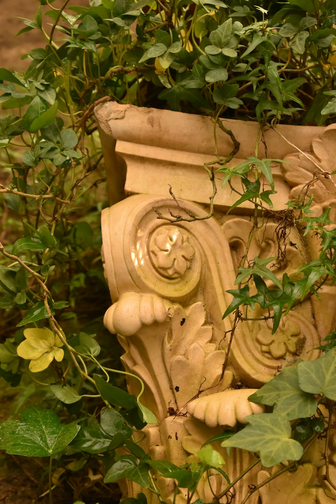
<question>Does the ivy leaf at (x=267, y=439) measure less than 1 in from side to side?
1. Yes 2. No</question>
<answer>2.</answer>
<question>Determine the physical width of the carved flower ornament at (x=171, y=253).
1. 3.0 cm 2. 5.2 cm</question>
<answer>2.</answer>
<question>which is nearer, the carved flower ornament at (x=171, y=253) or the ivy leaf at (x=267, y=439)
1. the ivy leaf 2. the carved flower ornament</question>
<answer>1.</answer>
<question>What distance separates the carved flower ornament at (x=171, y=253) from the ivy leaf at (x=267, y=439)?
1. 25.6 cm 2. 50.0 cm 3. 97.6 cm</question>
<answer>1.</answer>
